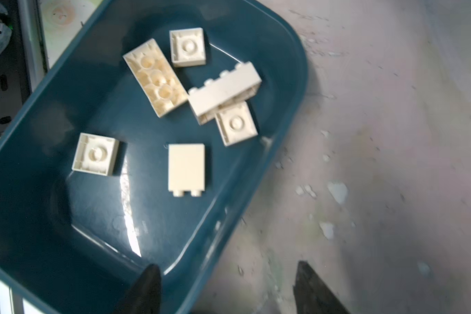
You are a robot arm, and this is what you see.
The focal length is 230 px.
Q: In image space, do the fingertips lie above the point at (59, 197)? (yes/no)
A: no
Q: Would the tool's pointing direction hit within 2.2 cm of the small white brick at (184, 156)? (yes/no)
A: no
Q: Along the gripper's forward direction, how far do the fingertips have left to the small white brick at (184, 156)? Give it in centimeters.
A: 11.9
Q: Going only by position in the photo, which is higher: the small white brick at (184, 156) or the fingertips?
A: the small white brick at (184, 156)
